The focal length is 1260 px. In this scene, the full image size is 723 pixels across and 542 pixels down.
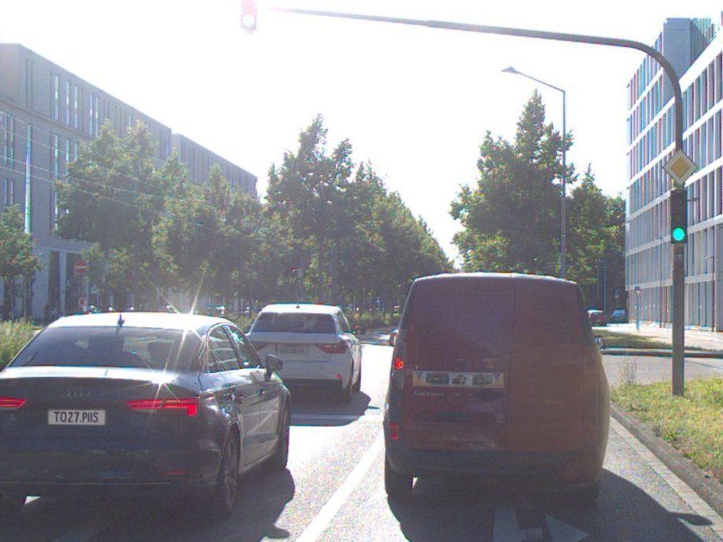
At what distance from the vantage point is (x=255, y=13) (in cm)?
2007

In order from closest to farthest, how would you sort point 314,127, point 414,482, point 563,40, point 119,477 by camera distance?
point 119,477, point 414,482, point 563,40, point 314,127

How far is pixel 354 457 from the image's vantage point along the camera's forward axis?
12821 millimetres

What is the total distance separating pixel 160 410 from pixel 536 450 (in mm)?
2822

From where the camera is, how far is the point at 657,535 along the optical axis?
340 inches

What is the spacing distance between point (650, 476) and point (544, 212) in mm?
52533

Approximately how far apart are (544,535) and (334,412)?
364 inches

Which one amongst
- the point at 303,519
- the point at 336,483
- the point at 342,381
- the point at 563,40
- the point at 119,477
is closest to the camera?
the point at 119,477

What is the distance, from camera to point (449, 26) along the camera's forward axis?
20032 millimetres

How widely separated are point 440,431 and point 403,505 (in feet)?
2.19

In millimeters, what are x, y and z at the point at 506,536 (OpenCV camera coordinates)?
(980, 1722, 8461)

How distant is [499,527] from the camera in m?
8.74

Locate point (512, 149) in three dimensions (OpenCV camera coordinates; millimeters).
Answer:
(7662, -5905, 63999)

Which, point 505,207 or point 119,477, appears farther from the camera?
point 505,207

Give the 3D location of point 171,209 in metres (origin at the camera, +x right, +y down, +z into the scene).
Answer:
(-11.38, -3.58, 78.58)

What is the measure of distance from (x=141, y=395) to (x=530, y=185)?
5550 centimetres

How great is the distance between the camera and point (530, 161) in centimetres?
6400

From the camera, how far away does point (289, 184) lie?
6482cm

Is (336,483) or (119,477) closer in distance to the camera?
(119,477)

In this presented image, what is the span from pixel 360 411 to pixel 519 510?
823 centimetres

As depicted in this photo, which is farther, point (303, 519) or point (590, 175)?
point (590, 175)

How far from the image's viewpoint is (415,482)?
10709 millimetres

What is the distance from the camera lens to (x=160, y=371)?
28.1 feet
